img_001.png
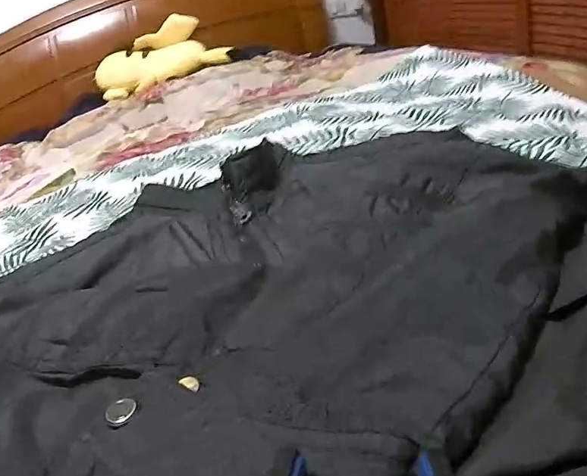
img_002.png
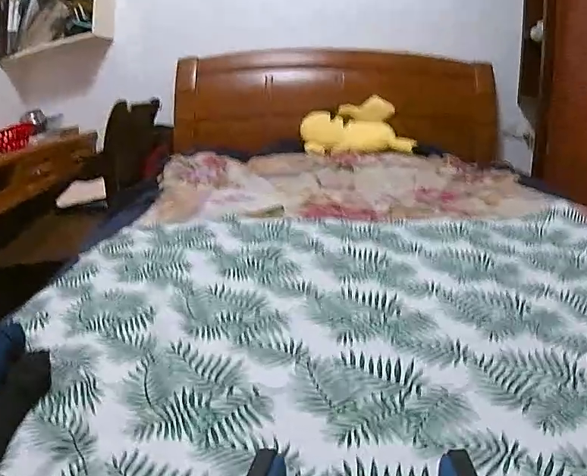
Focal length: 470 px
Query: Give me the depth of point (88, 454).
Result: around 0.384 metres
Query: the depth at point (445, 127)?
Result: around 2.035 metres
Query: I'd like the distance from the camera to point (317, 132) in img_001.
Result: around 0.649 metres
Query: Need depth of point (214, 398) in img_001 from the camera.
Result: around 0.179 metres
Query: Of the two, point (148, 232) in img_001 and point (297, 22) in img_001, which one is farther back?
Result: point (297, 22) in img_001
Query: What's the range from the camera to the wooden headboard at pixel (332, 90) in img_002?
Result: around 2.023 metres
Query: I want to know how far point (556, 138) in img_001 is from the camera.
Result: around 0.462 metres
